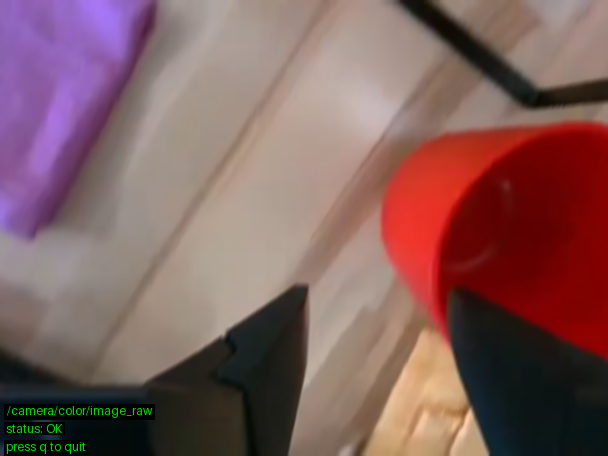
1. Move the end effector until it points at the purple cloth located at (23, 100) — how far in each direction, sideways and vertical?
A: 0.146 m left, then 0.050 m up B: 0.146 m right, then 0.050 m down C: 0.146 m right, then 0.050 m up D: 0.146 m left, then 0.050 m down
A: 0.146 m left, then 0.050 m up
